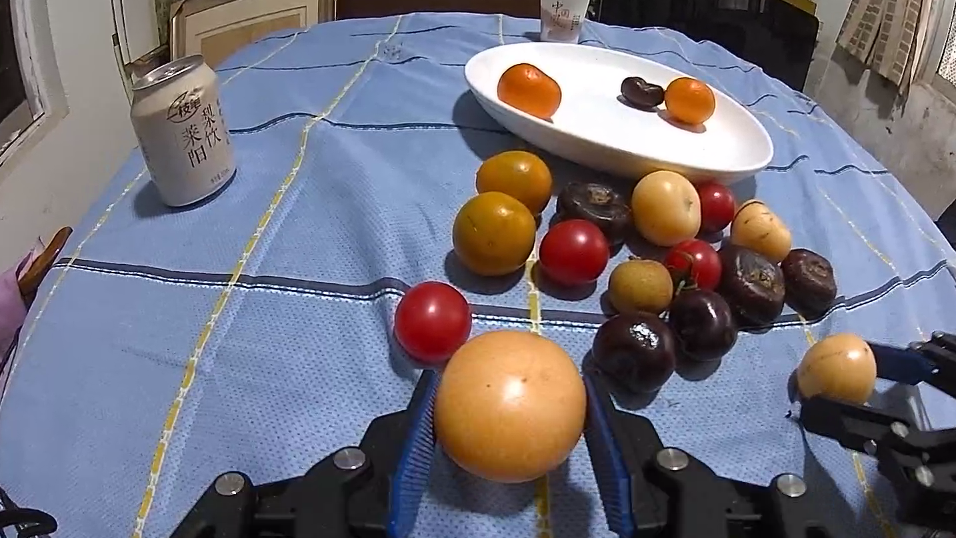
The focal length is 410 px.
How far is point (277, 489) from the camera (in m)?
0.07
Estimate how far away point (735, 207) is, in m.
0.22
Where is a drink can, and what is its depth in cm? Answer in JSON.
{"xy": [176, 113], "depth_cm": 16.4}
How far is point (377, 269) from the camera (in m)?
0.18
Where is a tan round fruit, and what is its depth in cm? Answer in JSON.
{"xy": [509, 405], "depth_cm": 9.4}
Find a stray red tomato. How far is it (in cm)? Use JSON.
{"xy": [432, 324], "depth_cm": 14.2}
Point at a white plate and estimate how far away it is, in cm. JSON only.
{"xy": [628, 153], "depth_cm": 20.7}
